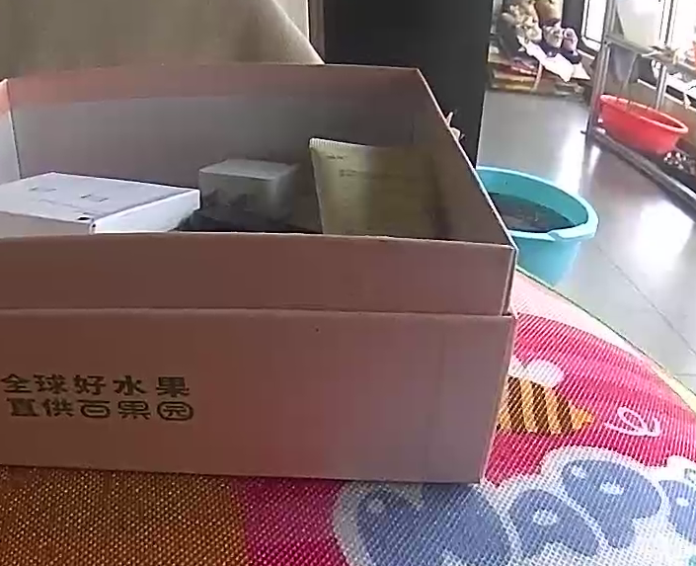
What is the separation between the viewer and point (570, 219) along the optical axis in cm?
146.8

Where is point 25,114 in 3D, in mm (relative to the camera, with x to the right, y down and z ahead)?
(-150, -87, 325)

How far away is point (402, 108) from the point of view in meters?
0.329

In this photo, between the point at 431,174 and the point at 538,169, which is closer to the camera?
the point at 431,174

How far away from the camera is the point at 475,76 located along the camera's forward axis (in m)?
1.050

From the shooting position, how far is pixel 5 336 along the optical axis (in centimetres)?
16.2

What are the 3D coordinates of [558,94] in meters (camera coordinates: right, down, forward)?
(0.914, -0.848, 3.073)

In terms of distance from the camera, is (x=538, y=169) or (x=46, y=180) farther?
(x=538, y=169)

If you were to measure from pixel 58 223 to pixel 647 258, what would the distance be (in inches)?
67.17

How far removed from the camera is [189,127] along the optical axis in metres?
0.335

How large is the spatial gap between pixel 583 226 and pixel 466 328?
1260 mm

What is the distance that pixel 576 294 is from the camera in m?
1.503

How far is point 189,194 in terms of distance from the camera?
25.0 cm

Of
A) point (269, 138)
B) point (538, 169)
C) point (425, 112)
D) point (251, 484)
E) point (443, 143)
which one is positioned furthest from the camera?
point (538, 169)

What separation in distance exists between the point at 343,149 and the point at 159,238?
0.421 ft

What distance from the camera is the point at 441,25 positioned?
984 millimetres

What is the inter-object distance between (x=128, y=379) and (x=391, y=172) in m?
0.135

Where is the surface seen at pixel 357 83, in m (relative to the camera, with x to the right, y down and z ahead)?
(0.006, -0.091, 0.327)

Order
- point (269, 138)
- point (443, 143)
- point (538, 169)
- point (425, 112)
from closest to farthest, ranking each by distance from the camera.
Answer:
point (443, 143)
point (425, 112)
point (269, 138)
point (538, 169)

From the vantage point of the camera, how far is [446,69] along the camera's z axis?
102.7 centimetres

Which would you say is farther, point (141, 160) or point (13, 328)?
point (141, 160)

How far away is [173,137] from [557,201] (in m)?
1.295

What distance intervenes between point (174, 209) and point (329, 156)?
0.060 metres
